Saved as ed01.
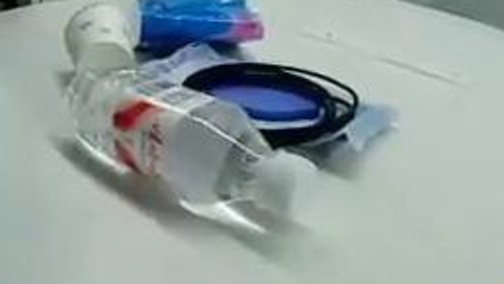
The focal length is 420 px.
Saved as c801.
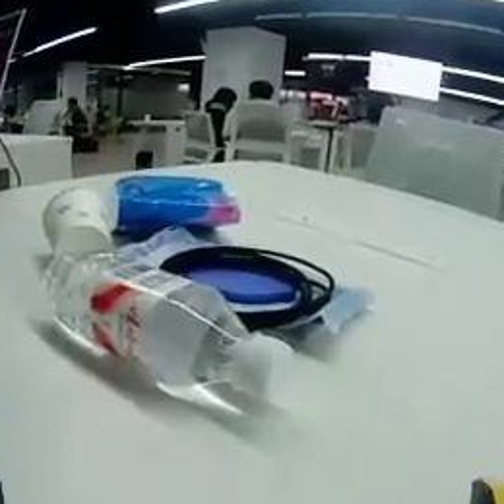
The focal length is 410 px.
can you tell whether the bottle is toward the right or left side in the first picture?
left
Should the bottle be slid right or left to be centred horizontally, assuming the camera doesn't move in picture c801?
right
